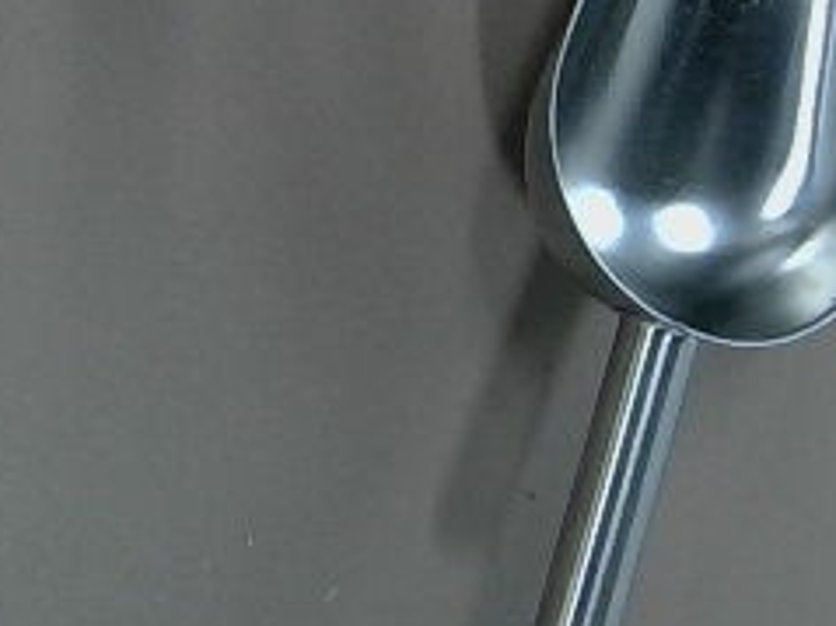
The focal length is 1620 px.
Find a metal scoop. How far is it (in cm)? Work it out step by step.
Pixel: (722, 117)
Edges: (529, 193), (819, 323)
Size in the image = sqrt((819 - 529)**2 + (323 - 193)**2) = 318 px
Real size ~ 7.7 cm
Depth = focal length * real size / size in the image = 1620 * 7.7 / 318 = 39.2 cm
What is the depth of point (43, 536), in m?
0.38
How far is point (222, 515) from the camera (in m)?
0.39
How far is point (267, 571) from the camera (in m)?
0.40
